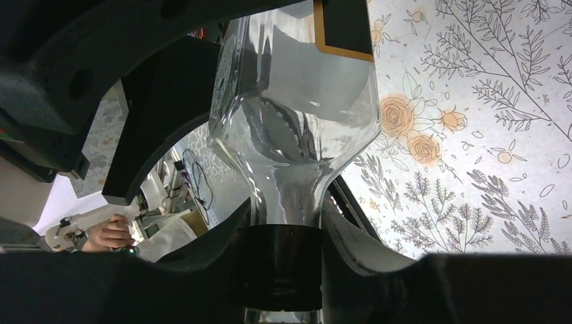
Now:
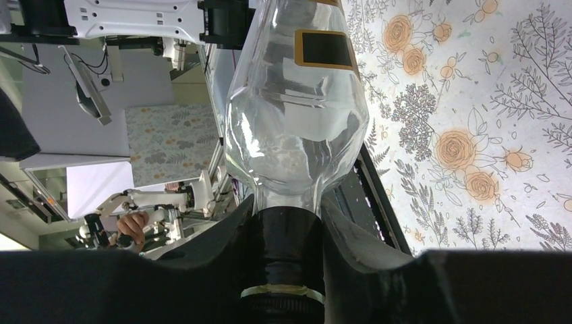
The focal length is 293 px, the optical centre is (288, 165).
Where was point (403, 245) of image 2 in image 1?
[360, 214]
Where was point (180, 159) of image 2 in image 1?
hidden
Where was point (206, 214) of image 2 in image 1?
[164, 213]
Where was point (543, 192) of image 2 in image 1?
[479, 148]
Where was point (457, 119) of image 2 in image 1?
[392, 85]
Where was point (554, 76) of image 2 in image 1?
[477, 32]
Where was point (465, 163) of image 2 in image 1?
[406, 128]
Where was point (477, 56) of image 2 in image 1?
[402, 17]
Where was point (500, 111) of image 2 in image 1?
[432, 73]
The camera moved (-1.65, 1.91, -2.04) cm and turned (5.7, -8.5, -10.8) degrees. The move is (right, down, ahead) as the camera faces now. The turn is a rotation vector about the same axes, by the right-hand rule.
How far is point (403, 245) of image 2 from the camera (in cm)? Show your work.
In image 1: (360, 214)
Lens distortion: small
Corrected for the turn = (360, 214) rotated by (-5.7, 8.5, 10.8) degrees = (396, 266)
Shift in y = 266 − 245 = 21 px
Pixels from centre = 266 − 165 = 101 px
Depth = (focal length × move down − pixels from centre × move ahead) ÷ shift = (293 × 1.91 − 101 × (-2.04)) ÷ 21 = (559.63 − (-206.04)) ÷ 21 = 765.67 ÷ 21 = 36.5 cm
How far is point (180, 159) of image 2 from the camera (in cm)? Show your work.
In image 1: hidden, so can't triangulate
Depth ≈ 225.0 cm
